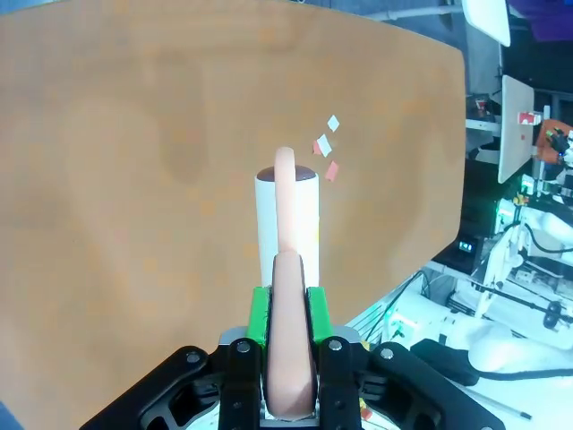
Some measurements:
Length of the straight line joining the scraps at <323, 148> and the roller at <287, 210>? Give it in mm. 341 mm.
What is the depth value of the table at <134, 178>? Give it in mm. 324 mm.
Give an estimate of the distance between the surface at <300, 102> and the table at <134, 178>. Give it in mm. 247 mm.
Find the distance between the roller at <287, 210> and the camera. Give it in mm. 166 mm.
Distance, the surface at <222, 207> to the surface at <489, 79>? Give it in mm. 3957 mm.
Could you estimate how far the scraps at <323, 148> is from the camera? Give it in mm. 486 mm.
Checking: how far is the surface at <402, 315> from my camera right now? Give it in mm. 931 mm.
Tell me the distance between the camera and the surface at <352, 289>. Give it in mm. 631 mm.
